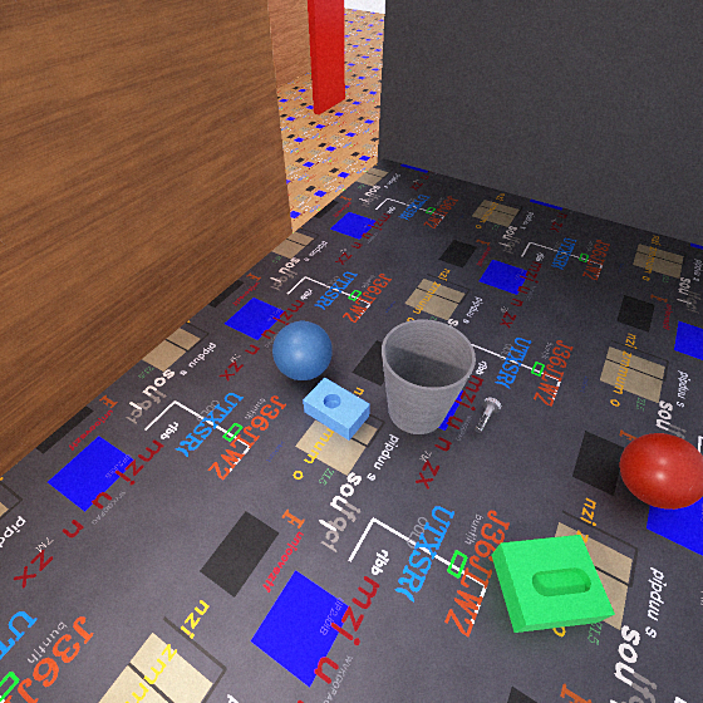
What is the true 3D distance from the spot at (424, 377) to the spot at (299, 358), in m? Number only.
0.139

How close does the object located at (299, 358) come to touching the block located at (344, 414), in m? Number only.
0.007

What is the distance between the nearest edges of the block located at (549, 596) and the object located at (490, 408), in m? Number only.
0.115

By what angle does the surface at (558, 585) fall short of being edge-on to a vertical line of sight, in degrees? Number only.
90

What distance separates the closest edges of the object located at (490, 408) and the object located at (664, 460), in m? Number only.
0.116

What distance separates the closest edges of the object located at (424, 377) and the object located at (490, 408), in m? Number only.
0.031

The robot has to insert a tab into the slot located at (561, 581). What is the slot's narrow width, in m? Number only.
0.018

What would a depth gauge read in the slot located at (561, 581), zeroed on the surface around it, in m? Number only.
0.011

